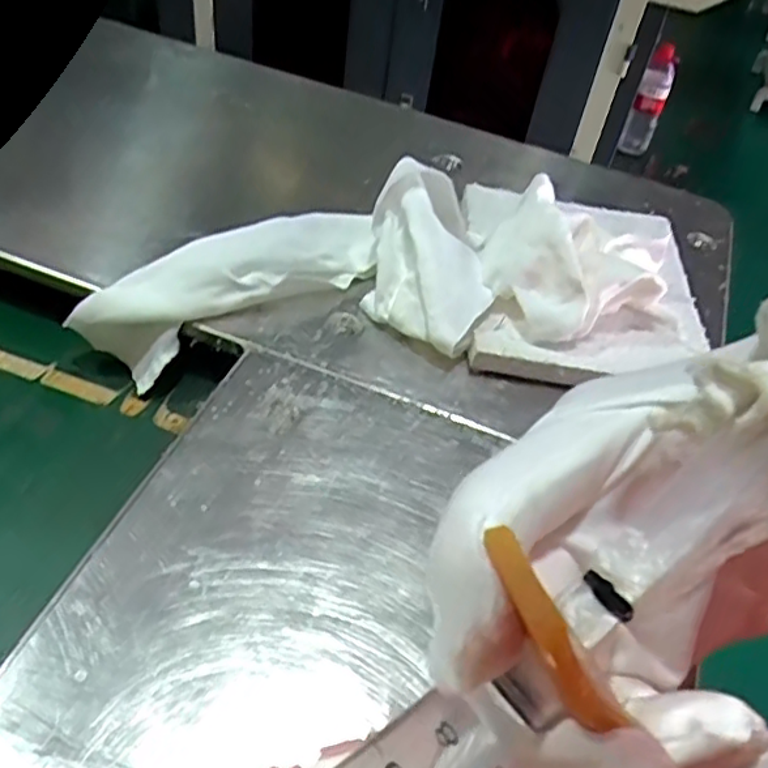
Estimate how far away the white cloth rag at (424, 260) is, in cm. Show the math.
Edge pixels: (63, 324), (693, 300)
Physical size ≈ 34.7 cm
Size in pixels = √((693 − 63)² + (324 − 300)²) = 630 px
Focal length ≈ 730 px
Distance from the camera = focal length × physical size / size in pixels = 730 × 34.7 / 630 = 40.2 cm
